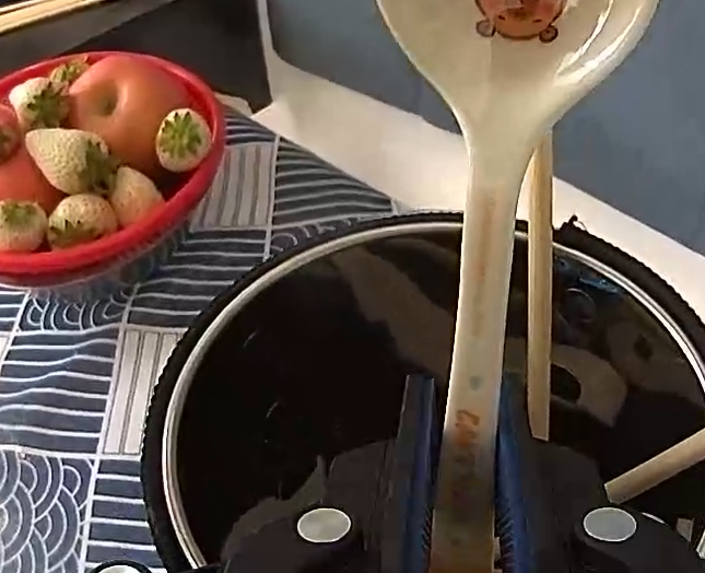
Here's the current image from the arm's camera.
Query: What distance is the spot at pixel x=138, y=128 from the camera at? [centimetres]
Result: 33.3
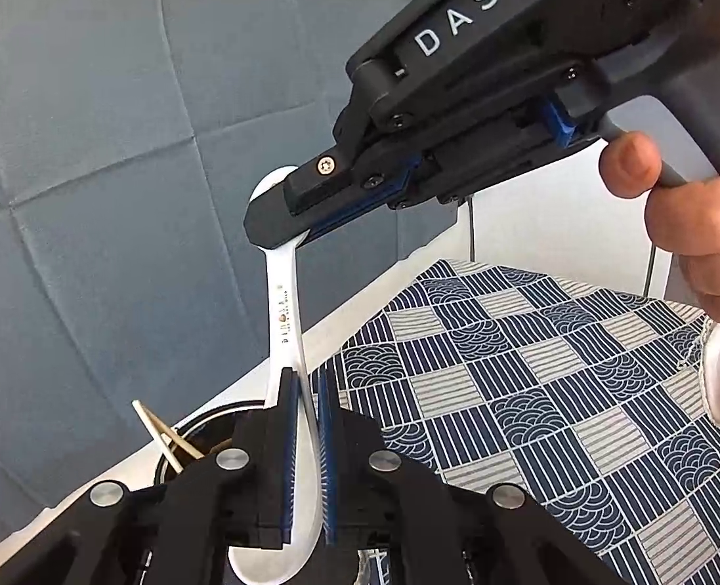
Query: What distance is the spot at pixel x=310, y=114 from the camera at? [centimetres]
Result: 50.4
